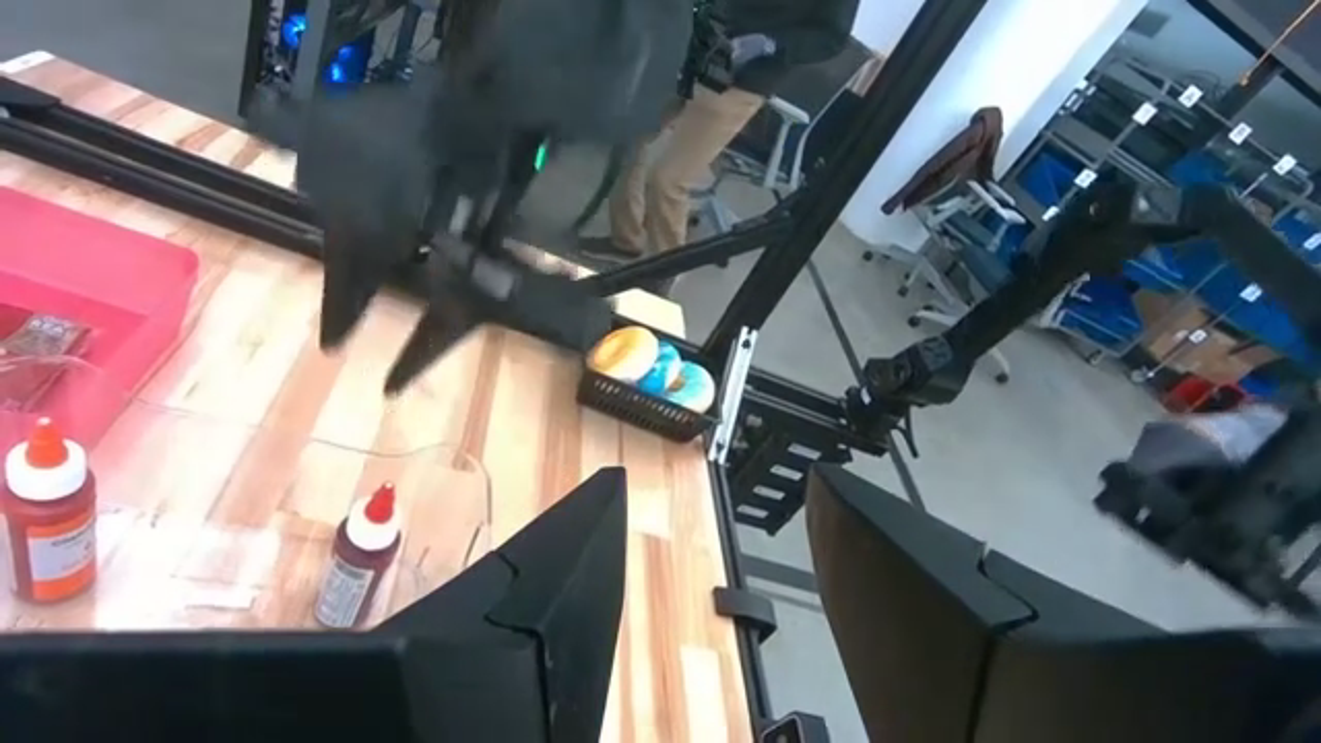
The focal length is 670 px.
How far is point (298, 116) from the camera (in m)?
0.282
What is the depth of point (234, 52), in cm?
270.8
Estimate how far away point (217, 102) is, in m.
2.396
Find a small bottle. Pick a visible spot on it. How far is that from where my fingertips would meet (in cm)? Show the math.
Where the fingertips would meet: pixel (726, 495), depth ≈ 11.0 cm
Small bottle: pixel (368, 537), depth ≈ 36.5 cm
Forward = object depth − fingertip depth = 36.5 − 11.0 = 25.5 cm
Right of the fingertips ≈ -17.2 cm
Down from the fingertips ≈ 6.8 cm
Total distance = √(forward² + right² + down²) = √(25.5² + (-17.2)² + 6.8²) = 31.5 cm
